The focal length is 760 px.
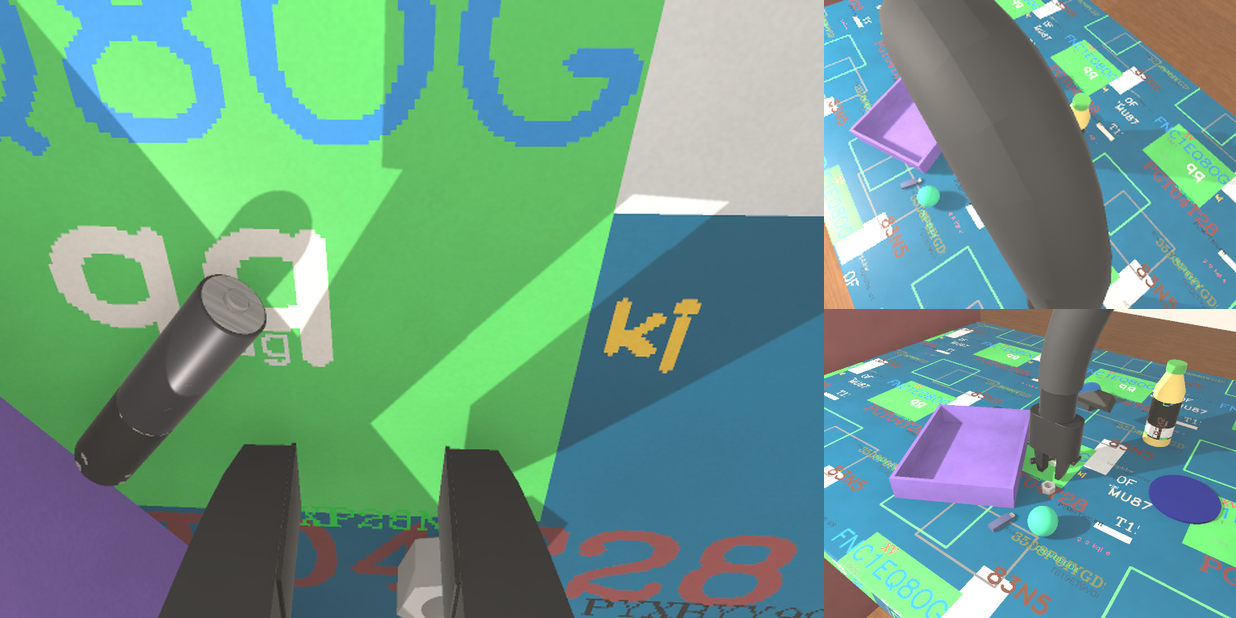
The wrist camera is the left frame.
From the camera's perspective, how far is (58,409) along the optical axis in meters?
0.124

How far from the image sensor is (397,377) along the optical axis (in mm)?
117

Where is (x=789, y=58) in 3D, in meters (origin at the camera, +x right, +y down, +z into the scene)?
(0.040, -0.026, 0.084)

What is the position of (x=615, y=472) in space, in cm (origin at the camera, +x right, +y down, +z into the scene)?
(3.4, 2.8, 13.3)

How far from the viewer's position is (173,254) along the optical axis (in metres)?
0.102

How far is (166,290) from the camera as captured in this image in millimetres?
106

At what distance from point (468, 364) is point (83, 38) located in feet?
0.222

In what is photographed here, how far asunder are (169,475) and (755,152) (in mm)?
106

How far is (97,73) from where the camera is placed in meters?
0.085

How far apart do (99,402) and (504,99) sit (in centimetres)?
8.1

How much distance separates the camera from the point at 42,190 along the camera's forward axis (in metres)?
0.095

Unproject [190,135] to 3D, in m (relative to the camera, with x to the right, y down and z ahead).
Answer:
(-0.027, -0.021, 0.090)

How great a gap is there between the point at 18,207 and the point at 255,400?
0.046 metres

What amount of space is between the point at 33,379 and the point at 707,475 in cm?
11.3

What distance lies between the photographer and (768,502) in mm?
137

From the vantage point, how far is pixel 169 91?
0.086 m

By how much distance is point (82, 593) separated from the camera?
124 millimetres
